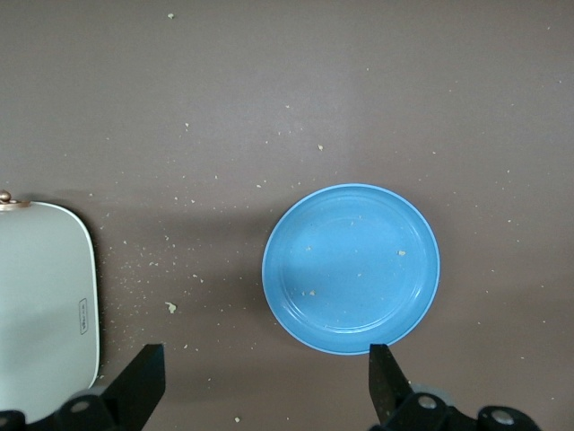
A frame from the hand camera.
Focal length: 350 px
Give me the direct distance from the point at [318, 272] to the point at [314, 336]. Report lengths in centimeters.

7.5

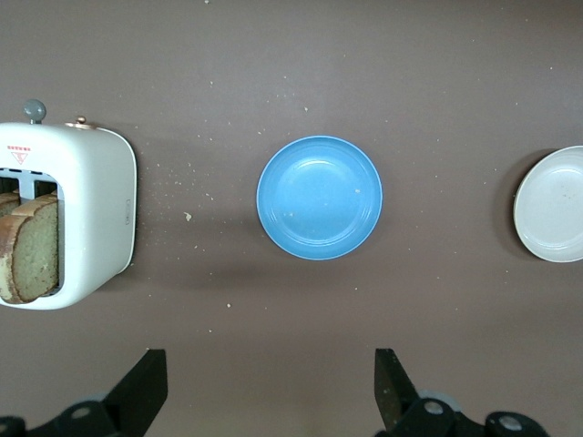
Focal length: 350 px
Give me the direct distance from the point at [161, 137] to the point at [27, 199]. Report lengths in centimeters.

20.5

